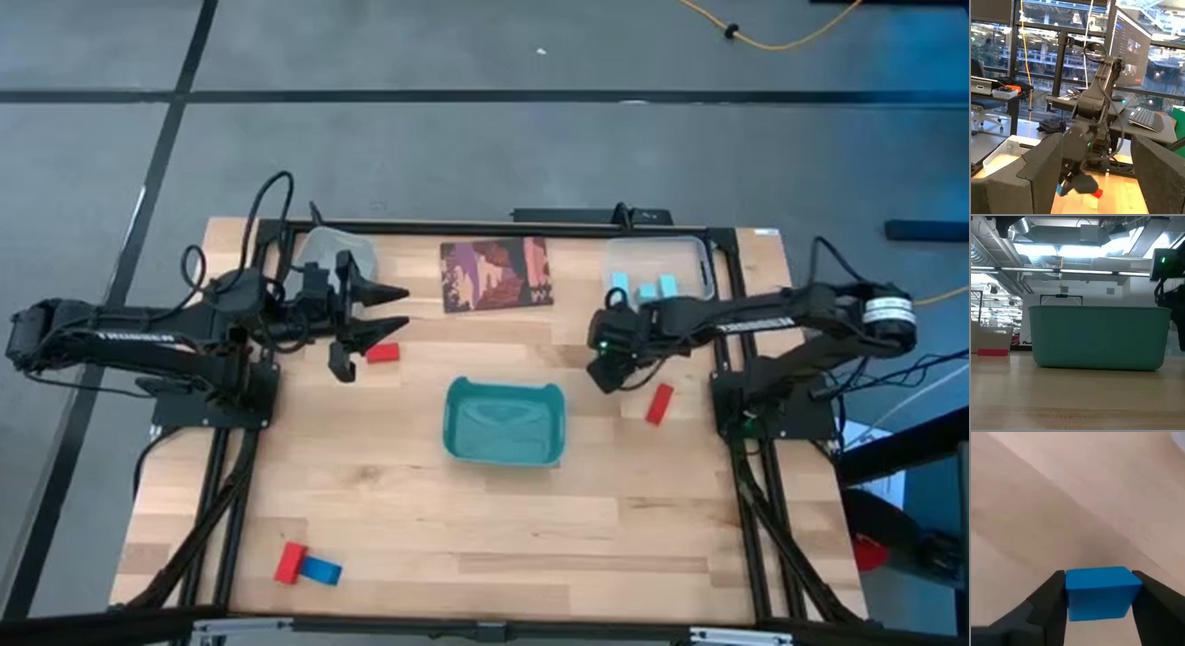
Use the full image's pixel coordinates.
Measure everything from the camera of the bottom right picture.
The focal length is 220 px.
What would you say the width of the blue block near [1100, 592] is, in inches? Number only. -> 1.1
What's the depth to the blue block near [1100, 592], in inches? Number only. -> 3.4
